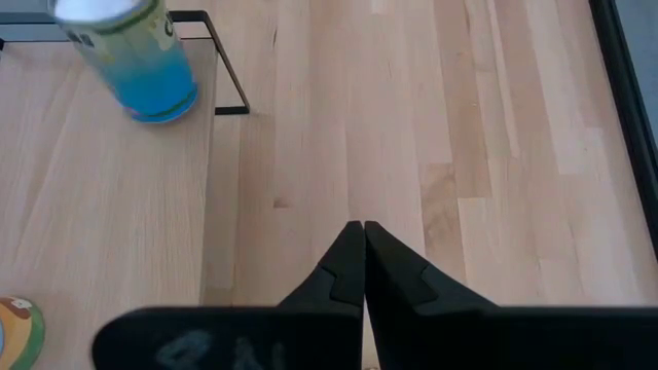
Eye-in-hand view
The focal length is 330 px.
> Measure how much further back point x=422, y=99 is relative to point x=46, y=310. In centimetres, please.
Something like 21.0 cm.
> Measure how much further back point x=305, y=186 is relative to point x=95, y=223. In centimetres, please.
Something like 16.0 cm.
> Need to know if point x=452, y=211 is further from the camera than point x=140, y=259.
yes
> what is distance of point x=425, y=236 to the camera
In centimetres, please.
The camera is 41.6 cm from point x=425, y=236.
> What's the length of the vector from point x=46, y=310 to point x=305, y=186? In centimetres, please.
approx 27.5 cm
